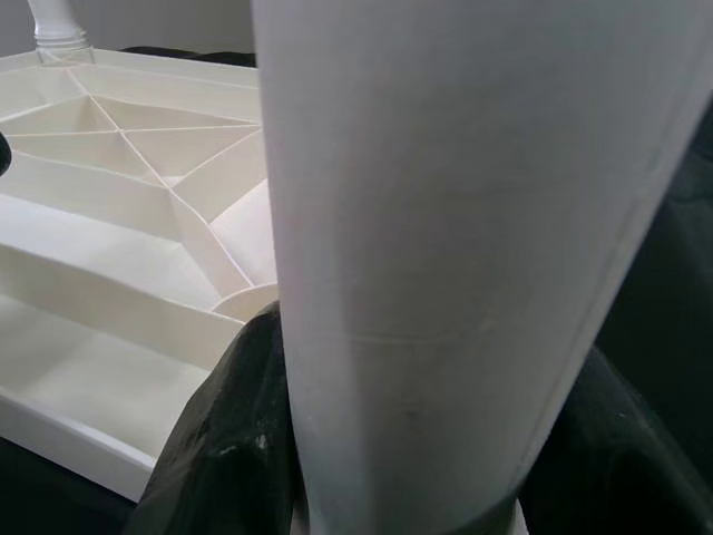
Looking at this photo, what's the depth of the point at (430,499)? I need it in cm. 5.8 centimetres
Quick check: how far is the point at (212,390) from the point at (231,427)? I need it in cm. 0.9 centimetres
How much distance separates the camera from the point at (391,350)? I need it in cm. 5.1 centimetres
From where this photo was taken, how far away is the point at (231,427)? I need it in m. 0.055 metres
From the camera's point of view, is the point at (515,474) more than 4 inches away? Nope
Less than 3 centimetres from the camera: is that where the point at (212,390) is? Nope
